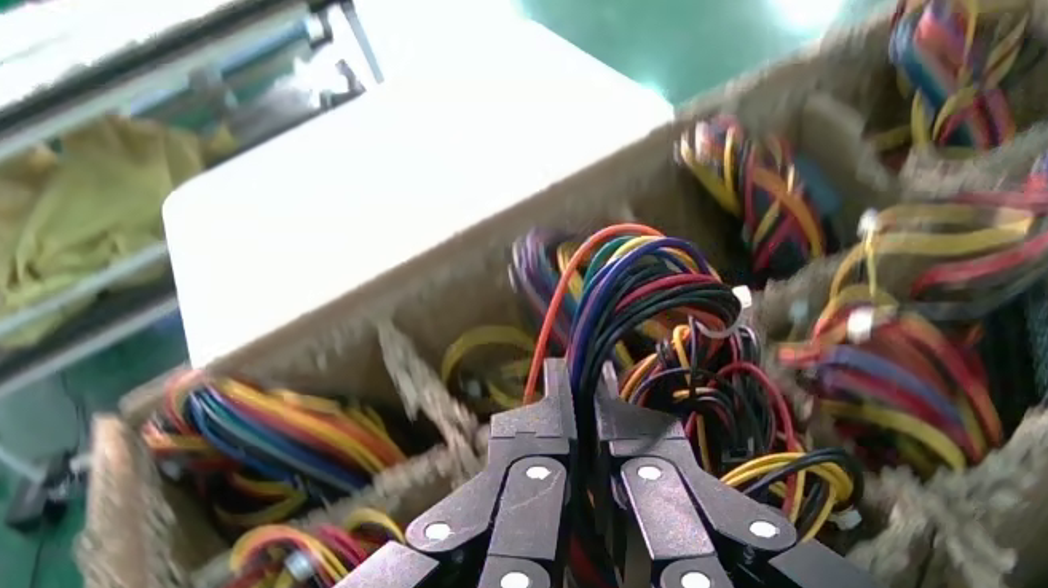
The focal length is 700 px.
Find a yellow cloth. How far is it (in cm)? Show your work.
Location: (67, 203)
Edge pixels: (57, 152), (109, 265)
Apparent size = sqrt((109 - 57)^2 + (265 - 152)^2) = 124 px
Real size: about 22.8 cm
Distance from the camera = focal length * real size / apparent size = 700 * 22.8 / 124 = 128.7 cm
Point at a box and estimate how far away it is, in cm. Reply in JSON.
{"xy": [1031, 512], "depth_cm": 18.4}
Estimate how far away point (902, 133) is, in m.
0.28
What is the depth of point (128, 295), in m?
1.39
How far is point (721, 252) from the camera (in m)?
0.28
